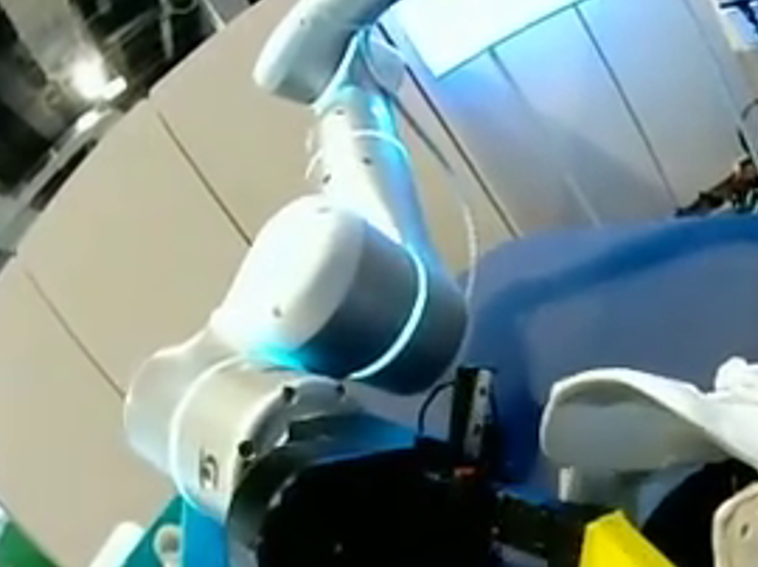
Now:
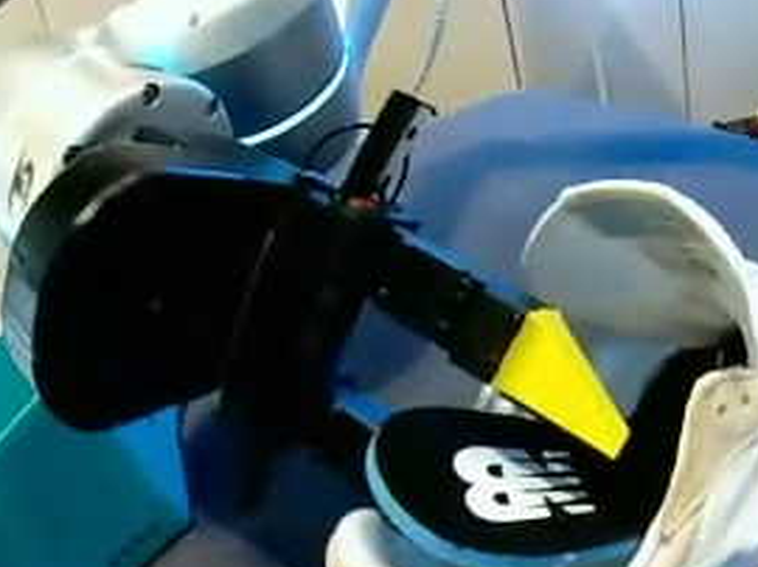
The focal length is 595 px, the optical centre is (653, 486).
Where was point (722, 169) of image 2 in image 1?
[712, 258]
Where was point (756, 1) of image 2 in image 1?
[687, 64]
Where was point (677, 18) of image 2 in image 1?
[625, 109]
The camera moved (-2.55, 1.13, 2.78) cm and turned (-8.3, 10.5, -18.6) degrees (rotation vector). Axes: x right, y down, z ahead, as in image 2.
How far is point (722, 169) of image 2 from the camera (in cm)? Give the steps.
Match in image 1: (712, 258)
Lens distortion: too large to triangulate
Estimated depth ≈ 52.6 cm
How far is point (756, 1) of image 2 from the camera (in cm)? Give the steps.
Match in image 1: (687, 64)
Lens distortion: too large to triangulate
Estimated depth ≈ 201.5 cm
